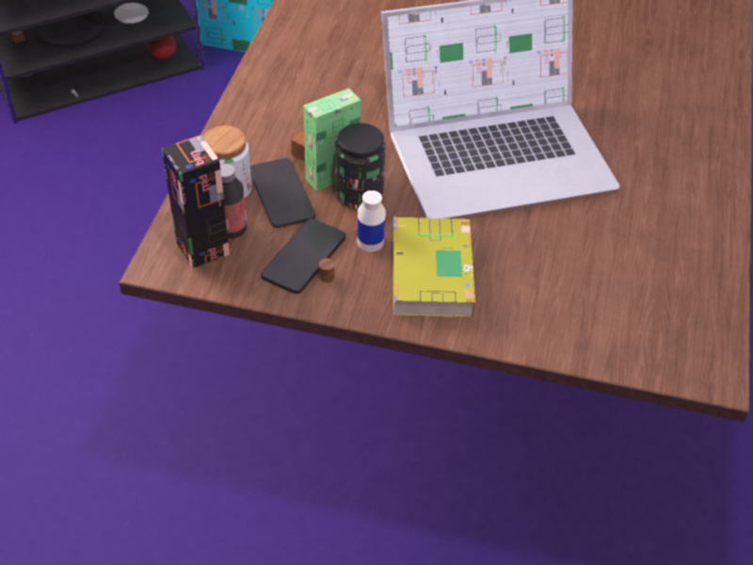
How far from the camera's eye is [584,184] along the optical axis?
189.2cm

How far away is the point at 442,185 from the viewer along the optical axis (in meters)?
1.880

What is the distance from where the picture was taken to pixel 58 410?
2383mm

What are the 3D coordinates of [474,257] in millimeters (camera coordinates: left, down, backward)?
(-162, -41, -1781)

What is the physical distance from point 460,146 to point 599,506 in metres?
0.838

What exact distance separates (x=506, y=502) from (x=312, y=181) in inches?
32.85

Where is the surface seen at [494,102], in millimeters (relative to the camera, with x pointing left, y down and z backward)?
(-219, -334, -1999)

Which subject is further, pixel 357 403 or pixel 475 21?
pixel 357 403

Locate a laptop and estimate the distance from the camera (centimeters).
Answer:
[488,106], 199.9 centimeters

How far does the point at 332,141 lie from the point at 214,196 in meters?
0.257

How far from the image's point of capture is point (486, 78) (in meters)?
1.975

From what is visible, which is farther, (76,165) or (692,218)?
(76,165)

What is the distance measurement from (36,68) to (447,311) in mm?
1764

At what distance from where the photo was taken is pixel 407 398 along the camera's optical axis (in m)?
2.430

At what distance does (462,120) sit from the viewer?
199.8cm

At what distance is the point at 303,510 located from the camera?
223.1 centimetres

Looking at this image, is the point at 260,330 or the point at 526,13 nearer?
the point at 526,13

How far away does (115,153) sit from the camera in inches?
116.65
